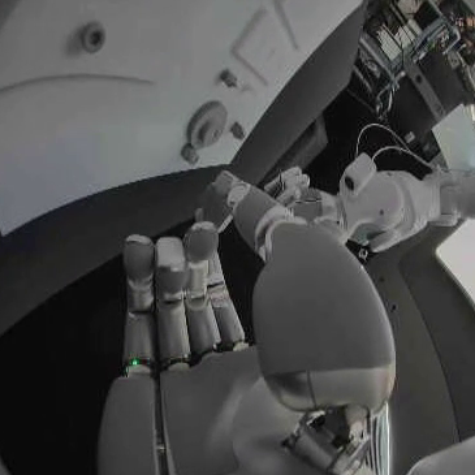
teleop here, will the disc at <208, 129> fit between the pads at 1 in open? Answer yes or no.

no

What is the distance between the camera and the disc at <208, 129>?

20.0 cm

